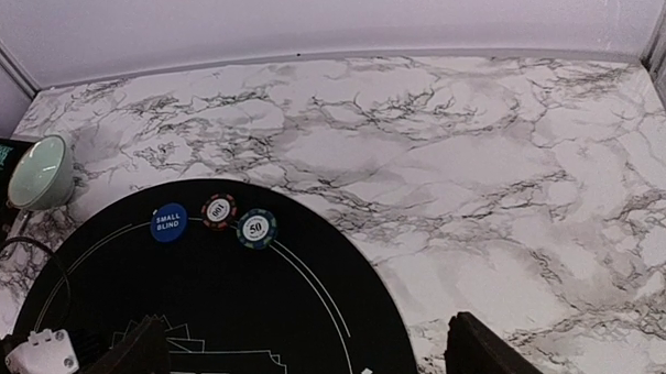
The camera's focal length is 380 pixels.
Which direction in the camera image, left or right, would you advise sending the gripper so it ends up farther from the chip at 259,223? Answer: right
On a centred gripper, which side is a bumper pad against the blue small-blind disc at 171,220 least needed, right or left? Answer: right
